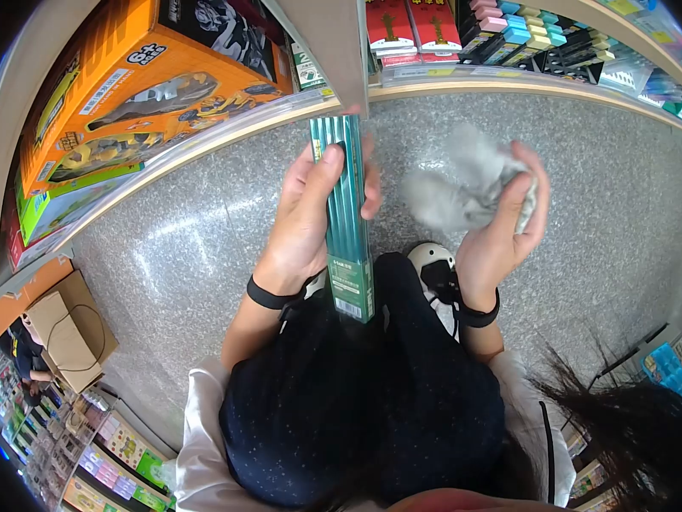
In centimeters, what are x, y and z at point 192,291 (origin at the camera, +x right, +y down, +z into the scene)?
(-39.3, 9.4, 60.8)

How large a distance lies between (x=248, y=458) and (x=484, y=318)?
0.246 metres

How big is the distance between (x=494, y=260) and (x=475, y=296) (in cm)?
4.7

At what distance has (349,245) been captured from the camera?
0.662 ft

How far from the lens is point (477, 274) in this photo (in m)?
0.190

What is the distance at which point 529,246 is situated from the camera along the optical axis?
164mm

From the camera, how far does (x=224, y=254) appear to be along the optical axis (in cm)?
55.3

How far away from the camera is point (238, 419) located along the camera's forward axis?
158 mm

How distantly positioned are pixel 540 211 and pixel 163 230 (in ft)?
2.339

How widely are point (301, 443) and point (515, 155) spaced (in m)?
0.245

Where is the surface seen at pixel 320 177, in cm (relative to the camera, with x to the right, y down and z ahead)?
(-1.4, -5.1, 16.3)

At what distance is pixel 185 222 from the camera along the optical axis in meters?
0.533

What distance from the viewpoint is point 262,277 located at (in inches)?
9.15

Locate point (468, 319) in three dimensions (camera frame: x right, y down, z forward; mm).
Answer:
(131, 66, 243)

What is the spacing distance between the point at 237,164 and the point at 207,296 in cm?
34.6

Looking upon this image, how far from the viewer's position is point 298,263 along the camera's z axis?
0.214 m

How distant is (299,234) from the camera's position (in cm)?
19.2

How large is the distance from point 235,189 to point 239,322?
31.9 cm
